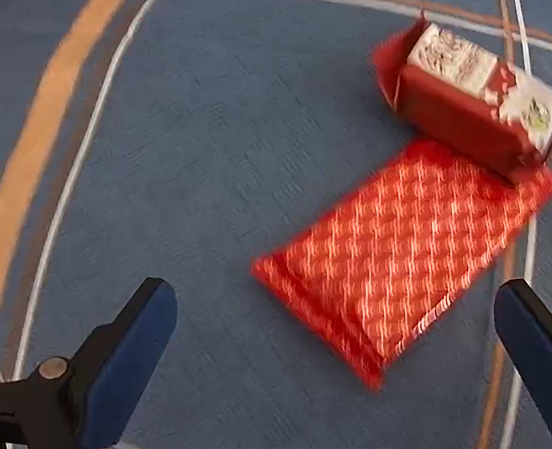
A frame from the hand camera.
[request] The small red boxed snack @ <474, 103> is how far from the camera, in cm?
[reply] 12.8 centimeters.
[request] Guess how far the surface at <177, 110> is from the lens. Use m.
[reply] 0.174 meters.
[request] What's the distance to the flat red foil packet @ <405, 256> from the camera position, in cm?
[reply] 13.9 centimeters.
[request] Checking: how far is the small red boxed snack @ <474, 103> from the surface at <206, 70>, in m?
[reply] 0.119 meters.
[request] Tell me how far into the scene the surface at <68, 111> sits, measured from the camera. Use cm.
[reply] 18.0 centimeters.
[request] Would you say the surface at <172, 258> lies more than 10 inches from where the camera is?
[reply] No.
